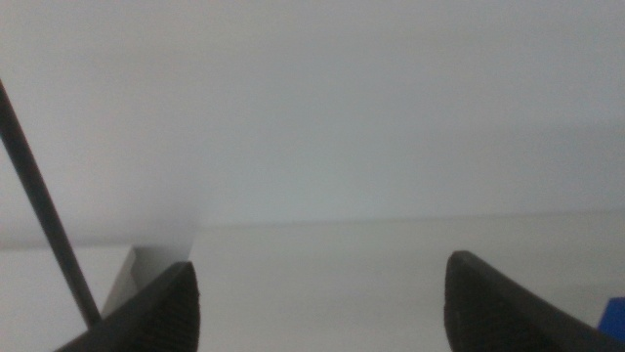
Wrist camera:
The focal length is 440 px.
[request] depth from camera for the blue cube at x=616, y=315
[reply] roughly 39.9 centimetres
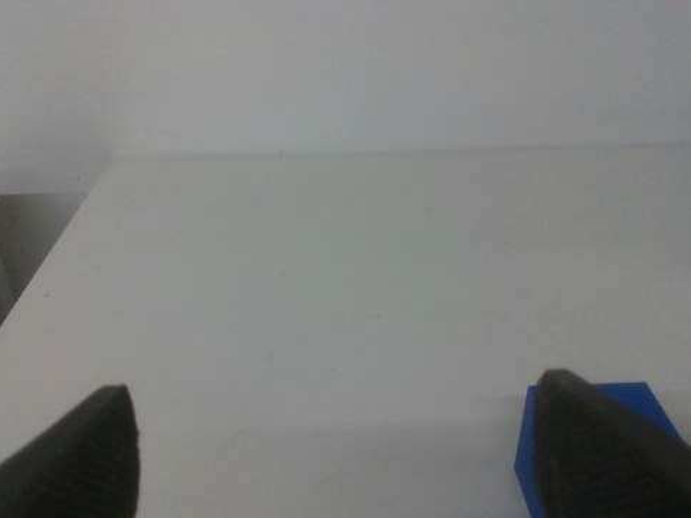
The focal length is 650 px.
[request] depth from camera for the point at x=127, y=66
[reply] roughly 58.5 centimetres
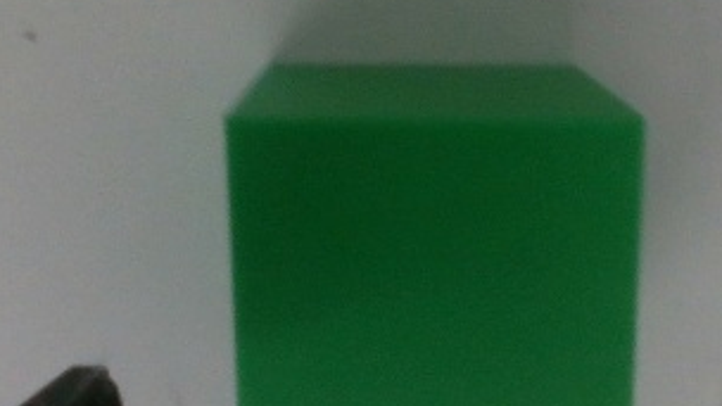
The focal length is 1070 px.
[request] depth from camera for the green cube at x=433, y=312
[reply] roughly 14.1 centimetres
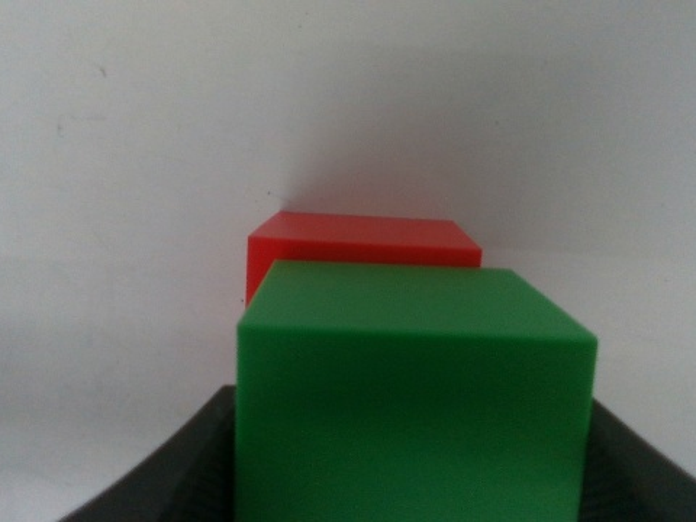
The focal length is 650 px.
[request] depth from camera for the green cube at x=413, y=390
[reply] roughly 10.1 centimetres
